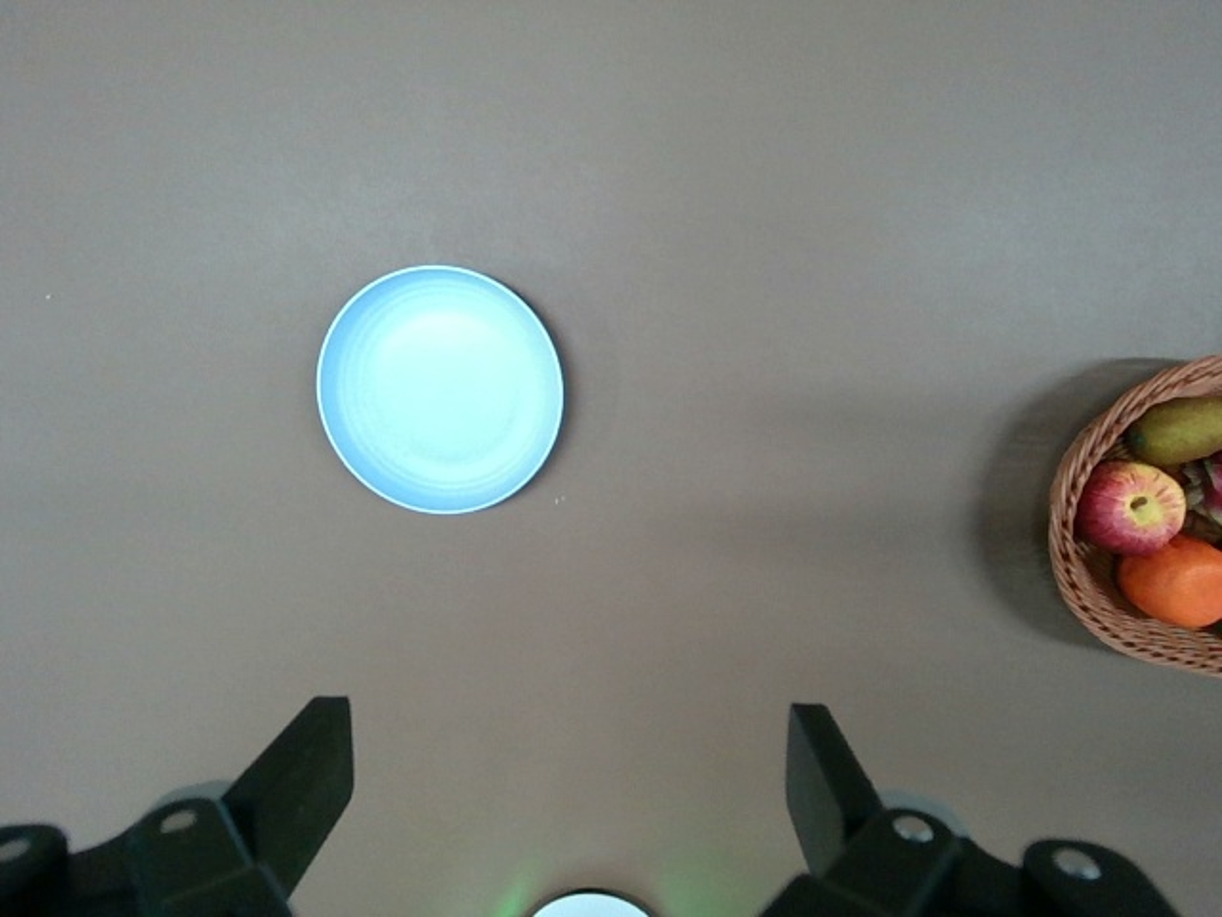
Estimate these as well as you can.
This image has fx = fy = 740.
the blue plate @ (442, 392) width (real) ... 20 centimetres.
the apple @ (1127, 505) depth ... 54 centimetres.
